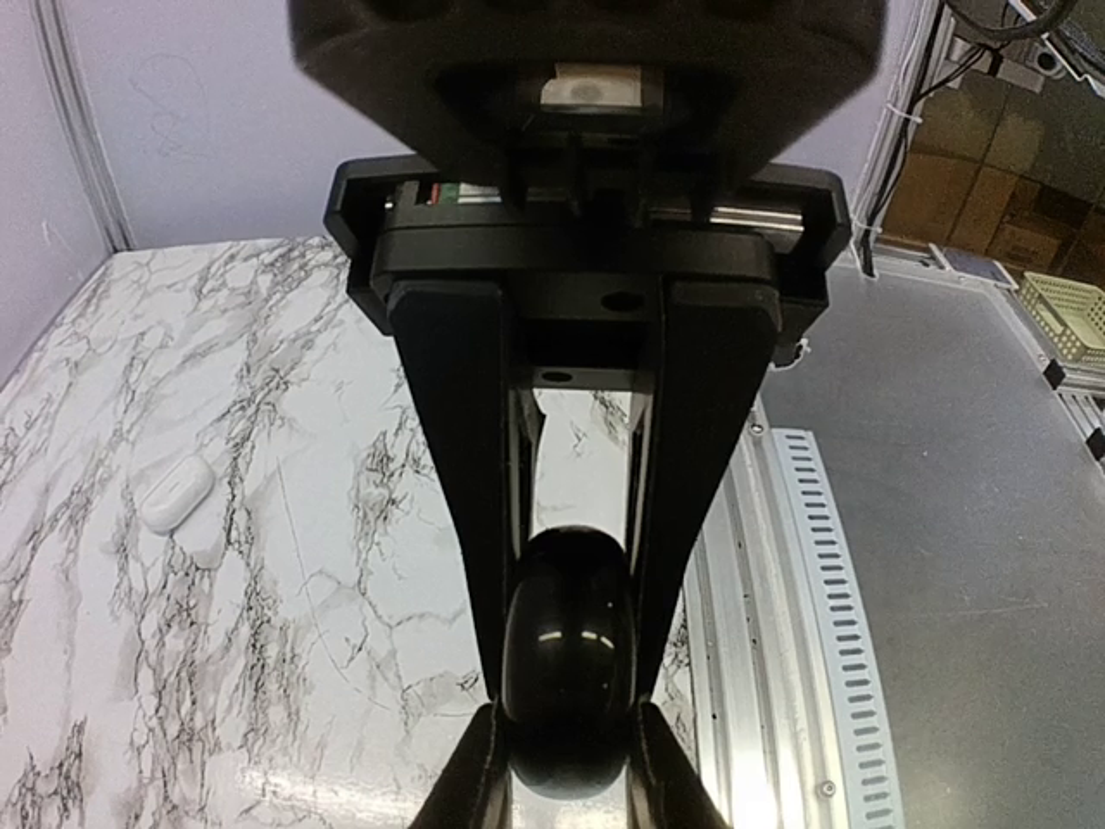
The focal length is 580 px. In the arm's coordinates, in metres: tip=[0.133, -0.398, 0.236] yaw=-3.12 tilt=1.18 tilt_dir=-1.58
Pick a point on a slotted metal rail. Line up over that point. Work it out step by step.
Slotted metal rail: pixel (812, 588)
Spot straight below the gripper: (543, 820)
Offset right in the image ≈ 0.179 m
Offset up in the image ≈ 0.137 m
Image right, in the arm's axes = (cos(yaw), sin(yaw)) = (cos(-3.12), sin(-3.12)) = (-1.000, -0.022)
Image up, in the arm's axes = (-sin(yaw), cos(yaw)) = (0.022, -1.000)
Move = offset right · image right + offset up · image up = 0.179 · (-1.000, -0.022) + 0.137 · (0.022, -1.000) = (-0.176, -0.141) m
Goal = tip + move = (0.133, -0.398) + (-0.176, -0.141) = (-0.043, -0.539) m
Distance to move = √((-0.176)² + (-0.141)²) = 0.226 m
Lined up before the move (within 0.02 m)? 0.226 ≥ 0.02, so no
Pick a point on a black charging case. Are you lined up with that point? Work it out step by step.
Black charging case: pixel (567, 648)
Spot straight below the gripper: (543, 820)
Offset right in the image ≈ -0.002 m
Offset up in the image ≈ 0.008 m
Image right, in the arm's axes = (cos(yaw), sin(yaw)) = (cos(-3.12), sin(-3.12)) = (-1.000, -0.022)
Image up, in the arm's axes = (-sin(yaw), cos(yaw)) = (0.022, -1.000)
Move = offset right · image right + offset up · image up = -0.002 · (-1.000, -0.022) + 0.008 · (0.022, -1.000) = (0.002, -0.008) m
Goal = tip + move = (0.133, -0.398) + (0.002, -0.008) = (0.135, -0.406) m
Distance to move = √(0.002² + (-0.008)²) = 0.008 m
Lined up (within 0.02 m)? 0.008 < 0.02, so yes
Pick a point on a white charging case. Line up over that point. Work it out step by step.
White charging case: pixel (180, 491)
Spot straight below the gripper: (543, 820)
Offset right in the image ≈ -0.265 m
Offset up in the image ≈ 0.187 m
Image right, in the arm's axes = (cos(yaw), sin(yaw)) = (cos(-3.12), sin(-3.12)) = (-1.000, -0.022)
Image up, in the arm's axes = (-sin(yaw), cos(yaw)) = (0.022, -1.000)
Move = offset right · image right + offset up · image up = -0.265 · (-1.000, -0.022) + 0.187 · (0.022, -1.000) = (0.269, -0.181) m
Goal = tip + move = (0.133, -0.398) + (0.269, -0.181) = (0.402, -0.579) m
Distance to move = √(0.269² + (-0.181)²) = 0.324 m
Lined up before the move (within 0.02 m)? 0.324 ≥ 0.02, so no
